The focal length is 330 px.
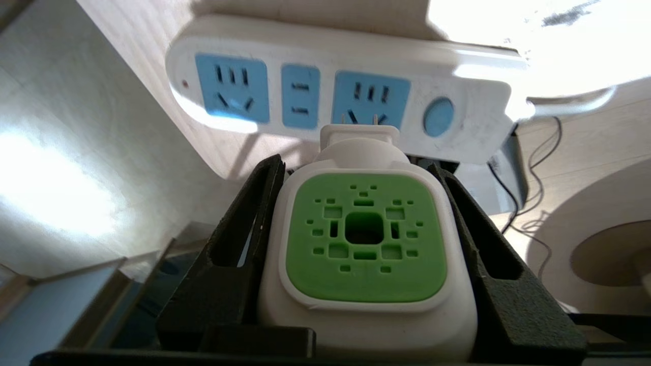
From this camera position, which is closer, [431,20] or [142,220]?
[431,20]

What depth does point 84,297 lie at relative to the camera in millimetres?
1921

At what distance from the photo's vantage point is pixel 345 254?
7.8 cm

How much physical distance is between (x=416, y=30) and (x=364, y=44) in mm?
32

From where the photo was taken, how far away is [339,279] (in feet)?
0.239

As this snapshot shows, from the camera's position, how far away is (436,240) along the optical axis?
78 mm

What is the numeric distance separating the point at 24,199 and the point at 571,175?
8.377 ft

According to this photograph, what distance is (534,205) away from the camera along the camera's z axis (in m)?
1.163

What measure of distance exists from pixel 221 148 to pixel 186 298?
0.187 metres

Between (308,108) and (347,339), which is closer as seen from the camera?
(347,339)

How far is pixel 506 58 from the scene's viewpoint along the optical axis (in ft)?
0.505

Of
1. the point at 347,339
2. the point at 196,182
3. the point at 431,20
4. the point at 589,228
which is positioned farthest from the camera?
the point at 196,182

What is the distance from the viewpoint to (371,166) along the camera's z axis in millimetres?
100

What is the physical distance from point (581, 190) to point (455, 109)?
1.224 m

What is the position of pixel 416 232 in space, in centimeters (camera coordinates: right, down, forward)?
(2.2, 1.2, 8.0)

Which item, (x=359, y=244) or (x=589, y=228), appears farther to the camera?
(x=589, y=228)

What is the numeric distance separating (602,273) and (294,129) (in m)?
1.638

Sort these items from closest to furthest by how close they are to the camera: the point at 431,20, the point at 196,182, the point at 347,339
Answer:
the point at 347,339 < the point at 431,20 < the point at 196,182

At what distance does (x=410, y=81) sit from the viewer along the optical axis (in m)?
0.155

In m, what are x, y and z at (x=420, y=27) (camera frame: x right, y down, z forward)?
(0.047, -0.079, 0.165)

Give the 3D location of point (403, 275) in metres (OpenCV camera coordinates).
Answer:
(0.017, 0.021, 0.073)

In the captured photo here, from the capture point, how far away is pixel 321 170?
0.309 ft

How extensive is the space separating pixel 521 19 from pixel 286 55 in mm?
114
